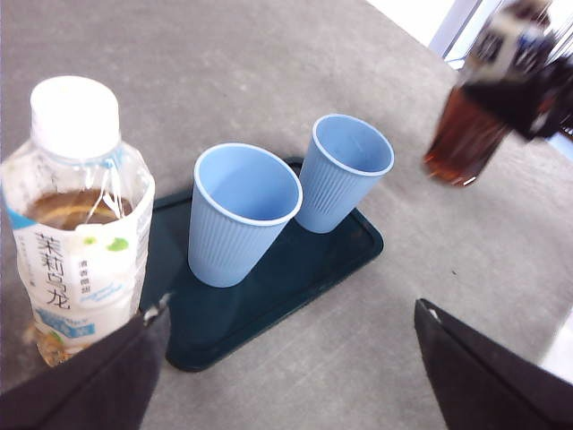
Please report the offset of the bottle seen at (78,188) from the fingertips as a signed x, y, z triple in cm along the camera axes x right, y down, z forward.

(-8.9, -4.1, 4.5)

